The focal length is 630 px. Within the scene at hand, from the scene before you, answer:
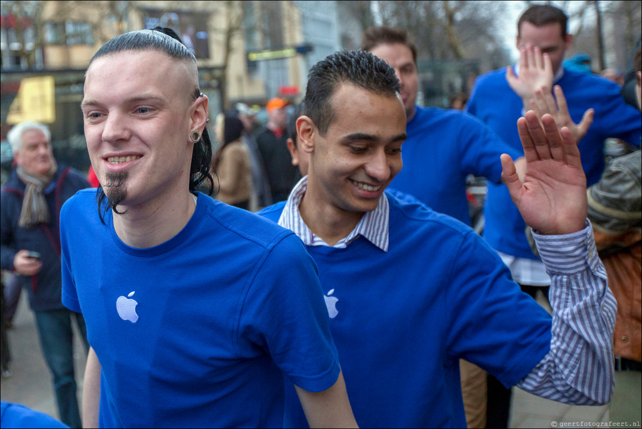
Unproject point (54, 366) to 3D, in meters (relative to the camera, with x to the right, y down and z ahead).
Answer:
(-1.82, 1.03, 4.33)

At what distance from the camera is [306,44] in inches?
774

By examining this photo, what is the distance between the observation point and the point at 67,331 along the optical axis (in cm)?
443

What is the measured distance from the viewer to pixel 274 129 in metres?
9.00

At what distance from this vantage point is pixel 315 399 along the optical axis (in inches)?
61.8

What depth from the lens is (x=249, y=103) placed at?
4750cm

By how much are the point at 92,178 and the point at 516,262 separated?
426 cm

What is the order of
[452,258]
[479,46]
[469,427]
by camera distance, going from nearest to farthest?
[452,258] < [469,427] < [479,46]

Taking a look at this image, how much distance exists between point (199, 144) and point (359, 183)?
50 centimetres

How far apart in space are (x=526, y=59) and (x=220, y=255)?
2.51 metres

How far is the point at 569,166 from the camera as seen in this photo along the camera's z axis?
160 cm

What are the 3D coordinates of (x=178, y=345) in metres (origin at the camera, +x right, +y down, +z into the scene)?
(-0.35, 0.32, 1.55)

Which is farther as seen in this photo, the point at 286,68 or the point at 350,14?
the point at 286,68

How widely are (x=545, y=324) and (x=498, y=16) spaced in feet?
38.5

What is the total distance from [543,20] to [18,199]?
367 centimetres

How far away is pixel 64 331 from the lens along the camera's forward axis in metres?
4.42

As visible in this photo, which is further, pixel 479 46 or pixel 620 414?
pixel 479 46

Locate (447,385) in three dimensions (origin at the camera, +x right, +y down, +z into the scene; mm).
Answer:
(387, 524, 1943)

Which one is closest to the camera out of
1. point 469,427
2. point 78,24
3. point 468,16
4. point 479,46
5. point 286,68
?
point 469,427

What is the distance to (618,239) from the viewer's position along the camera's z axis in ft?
7.93

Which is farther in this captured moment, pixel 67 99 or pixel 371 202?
pixel 67 99

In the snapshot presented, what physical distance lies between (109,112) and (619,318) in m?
2.03

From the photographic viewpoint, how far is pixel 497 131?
3867 mm
